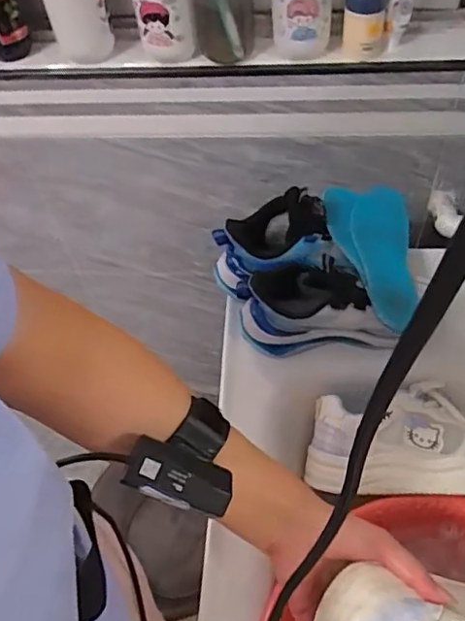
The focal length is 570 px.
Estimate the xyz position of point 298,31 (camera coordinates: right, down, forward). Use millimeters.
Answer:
(82, -346, 684)

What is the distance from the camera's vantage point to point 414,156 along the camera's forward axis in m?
0.80

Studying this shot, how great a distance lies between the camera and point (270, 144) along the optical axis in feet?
2.62

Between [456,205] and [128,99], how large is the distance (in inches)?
20.16

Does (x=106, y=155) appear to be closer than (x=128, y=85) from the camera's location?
No

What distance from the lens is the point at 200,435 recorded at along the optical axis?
415mm

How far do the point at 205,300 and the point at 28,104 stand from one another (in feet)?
1.54

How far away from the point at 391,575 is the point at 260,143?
1.919 feet

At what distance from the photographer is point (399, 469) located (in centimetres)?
57.3

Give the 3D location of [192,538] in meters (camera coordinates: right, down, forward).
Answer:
(-0.087, 0.508, 1.297)

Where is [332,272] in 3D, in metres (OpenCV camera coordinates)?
(0.103, -0.040, 0.575)

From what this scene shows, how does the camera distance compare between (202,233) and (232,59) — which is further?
(202,233)

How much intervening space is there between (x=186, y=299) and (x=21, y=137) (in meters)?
0.42

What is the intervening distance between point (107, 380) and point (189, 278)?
67.0cm

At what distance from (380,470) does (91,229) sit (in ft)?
2.09

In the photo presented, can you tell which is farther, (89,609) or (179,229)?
(179,229)

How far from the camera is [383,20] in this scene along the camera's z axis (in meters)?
0.68

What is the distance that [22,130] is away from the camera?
2.668ft

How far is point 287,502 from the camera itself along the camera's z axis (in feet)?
1.43

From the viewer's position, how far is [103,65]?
2.420ft

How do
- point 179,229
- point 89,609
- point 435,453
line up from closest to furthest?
point 89,609 < point 435,453 < point 179,229

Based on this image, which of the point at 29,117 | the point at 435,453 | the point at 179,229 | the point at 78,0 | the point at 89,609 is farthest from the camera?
the point at 179,229

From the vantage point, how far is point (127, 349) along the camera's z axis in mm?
414
